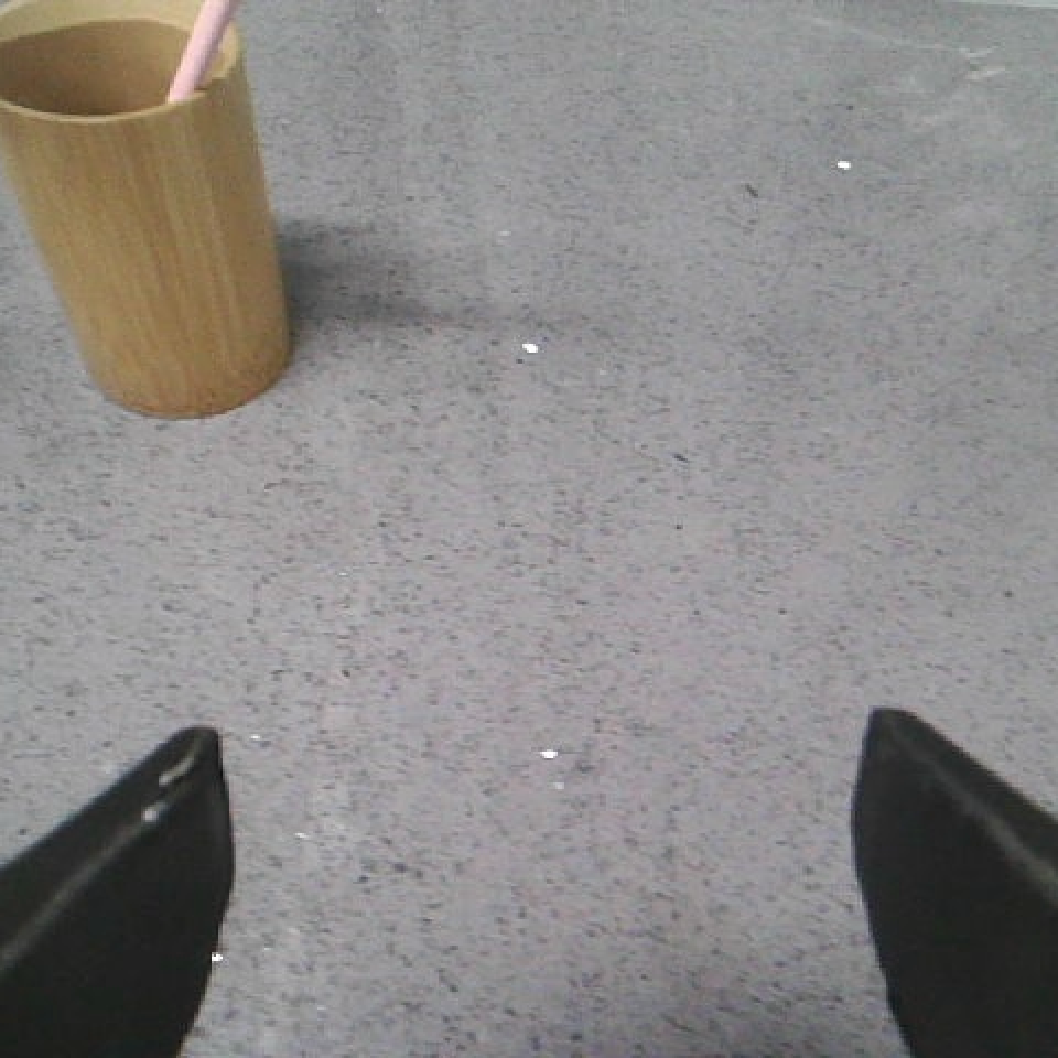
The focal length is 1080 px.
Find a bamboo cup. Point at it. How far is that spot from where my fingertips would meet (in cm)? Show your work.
Where the fingertips would meet: pixel (567, 801), depth ≈ 11.7 cm
Bamboo cup: pixel (142, 192), depth ≈ 33.1 cm
Forward = object depth − fingertip depth = 33.1 − 11.7 = 21.4 cm
Right of the fingertips ≈ -12.3 cm
Down from the fingertips ≈ -12.6 cm
Straight-line distance = √(forward² + right² + down²) = √(21.4² + (-12.3)² + (-12.6)²) = 27.7 cm
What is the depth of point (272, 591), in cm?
37.2
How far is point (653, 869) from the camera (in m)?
0.321
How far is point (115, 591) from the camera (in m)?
0.369
